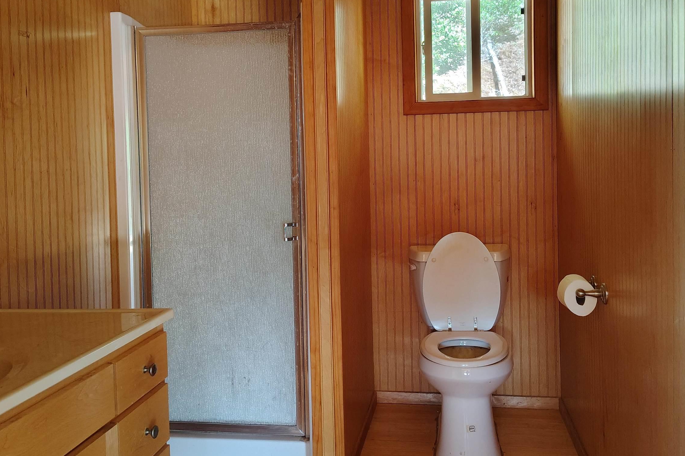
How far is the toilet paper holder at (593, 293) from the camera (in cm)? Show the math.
Edge pixels: (576, 291), (608, 291)
True span ≈ 11.1 cm
Span in the image = 608 - 576 = 32 px
Focal length ≈ 640 px
Depth = focal length · true span / span in the image = 640 · 11.1 / 32 = 222.0 cm
